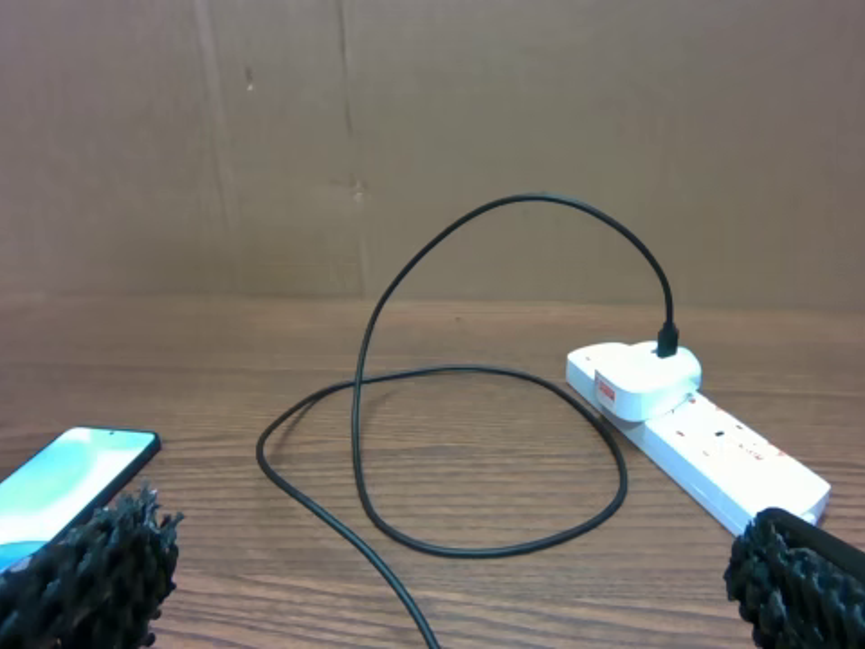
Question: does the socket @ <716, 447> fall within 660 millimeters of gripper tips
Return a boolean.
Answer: True

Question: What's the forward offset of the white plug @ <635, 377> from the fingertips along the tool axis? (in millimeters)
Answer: 267 millimeters ahead.

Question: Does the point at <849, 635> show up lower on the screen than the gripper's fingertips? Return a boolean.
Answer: True.

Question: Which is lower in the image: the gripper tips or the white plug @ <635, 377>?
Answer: In the image, the gripper tips appear lower than the white plug @ <635, 377>.

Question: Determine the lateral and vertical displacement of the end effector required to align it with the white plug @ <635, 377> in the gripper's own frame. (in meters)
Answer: The sideways and vertical offset from the gripper's axis to the white plug @ <635, 377> is 0.110 meters right and 0.123 meters down.

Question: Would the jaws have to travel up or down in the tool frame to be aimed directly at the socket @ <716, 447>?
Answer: In the gripper frame, pointing straight at the socket @ <716, 447> requires the gripper to move down.

